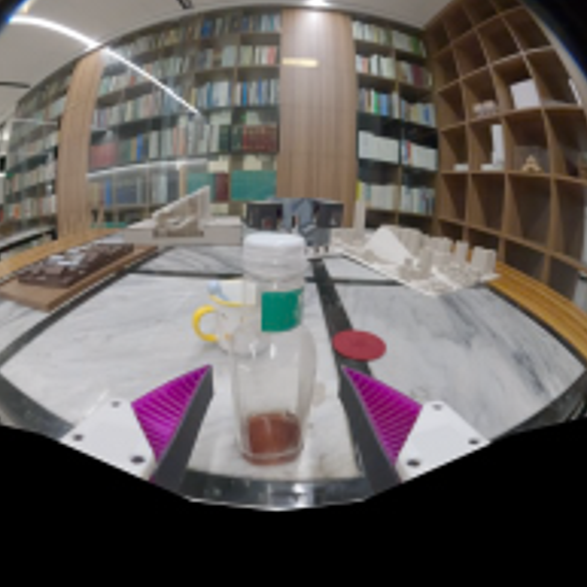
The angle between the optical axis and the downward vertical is 68°.
